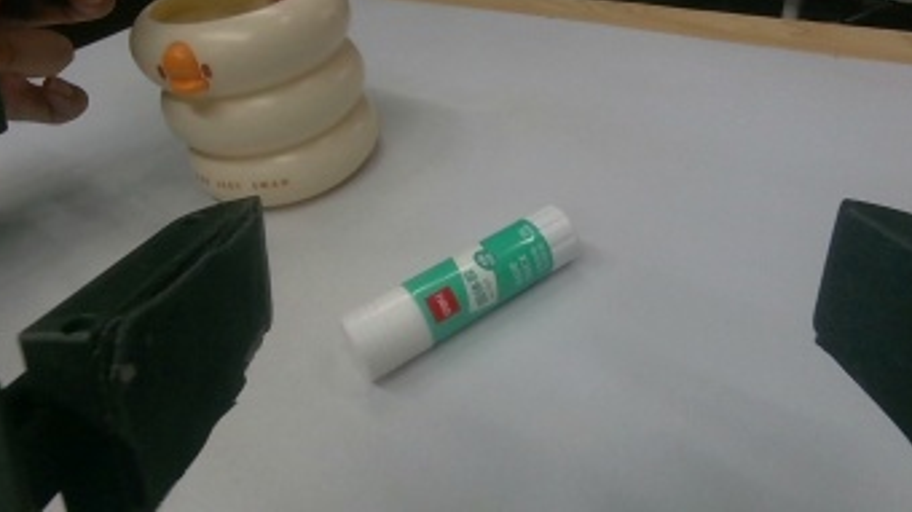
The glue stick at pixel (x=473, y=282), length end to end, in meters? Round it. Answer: 0.09
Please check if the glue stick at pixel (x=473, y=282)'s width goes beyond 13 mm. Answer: yes
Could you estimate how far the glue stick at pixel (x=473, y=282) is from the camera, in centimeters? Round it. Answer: 21
